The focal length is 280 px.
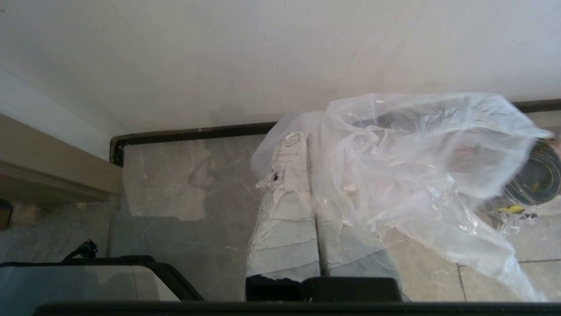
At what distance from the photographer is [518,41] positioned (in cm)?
47.5

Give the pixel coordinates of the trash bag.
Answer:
(416,154)

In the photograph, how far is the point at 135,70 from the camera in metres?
0.471

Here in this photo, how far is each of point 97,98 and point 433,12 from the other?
0.598m

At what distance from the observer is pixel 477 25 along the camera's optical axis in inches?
16.86

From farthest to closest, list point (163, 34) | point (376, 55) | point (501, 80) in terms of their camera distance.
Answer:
1. point (501, 80)
2. point (376, 55)
3. point (163, 34)

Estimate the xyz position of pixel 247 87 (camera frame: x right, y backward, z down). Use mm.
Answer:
(-65, -548, -136)

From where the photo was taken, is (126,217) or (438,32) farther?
(126,217)

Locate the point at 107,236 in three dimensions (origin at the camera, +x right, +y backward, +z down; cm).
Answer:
(-41.5, -67.4, 18.7)

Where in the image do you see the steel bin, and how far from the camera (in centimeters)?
[537, 180], 64.1 centimeters

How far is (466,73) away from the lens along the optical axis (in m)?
0.558

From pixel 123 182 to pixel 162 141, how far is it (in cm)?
13.8

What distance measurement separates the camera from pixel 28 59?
426 millimetres

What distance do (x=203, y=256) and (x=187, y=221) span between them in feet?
0.298

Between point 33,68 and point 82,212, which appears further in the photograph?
point 82,212

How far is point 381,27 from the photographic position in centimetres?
41.7

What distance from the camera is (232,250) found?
2.115ft

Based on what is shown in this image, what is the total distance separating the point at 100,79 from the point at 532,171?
3.022 ft

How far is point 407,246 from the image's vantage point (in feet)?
2.046
